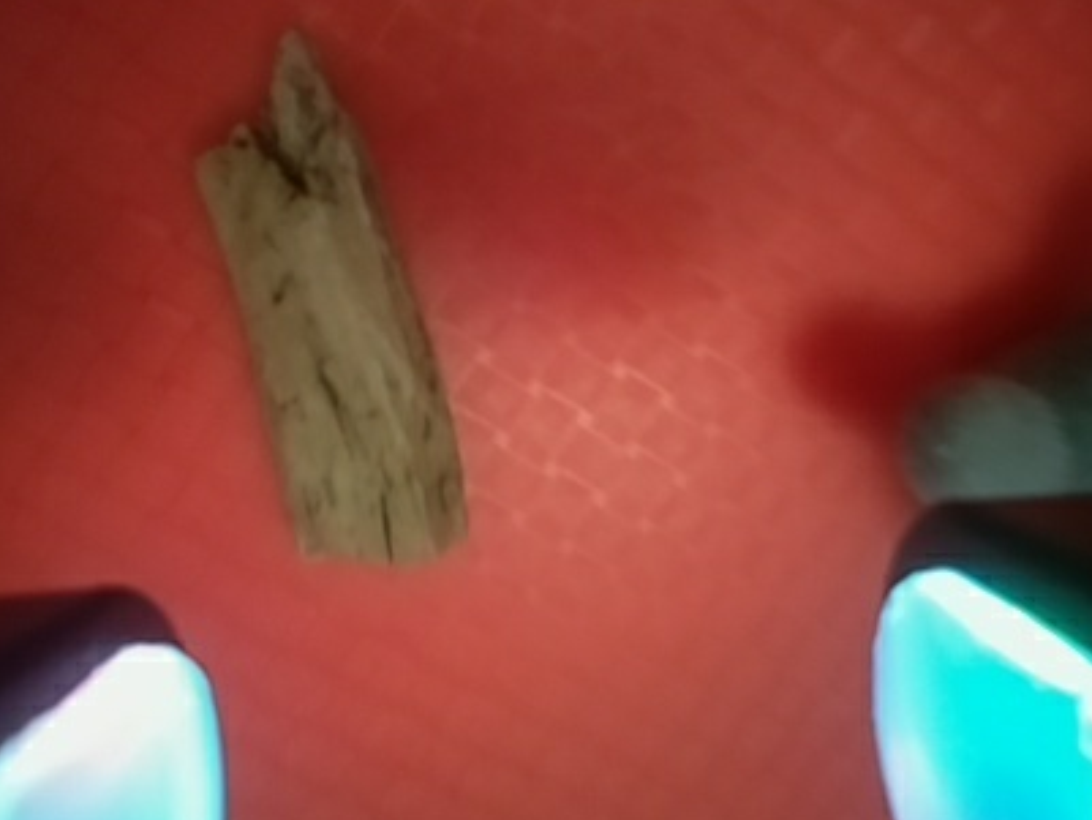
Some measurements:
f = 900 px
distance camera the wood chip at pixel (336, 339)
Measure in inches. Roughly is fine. 4 in.
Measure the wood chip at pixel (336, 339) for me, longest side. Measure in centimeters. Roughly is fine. Probably 6 cm.
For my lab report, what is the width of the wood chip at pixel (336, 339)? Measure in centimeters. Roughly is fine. Probably around 2 cm.
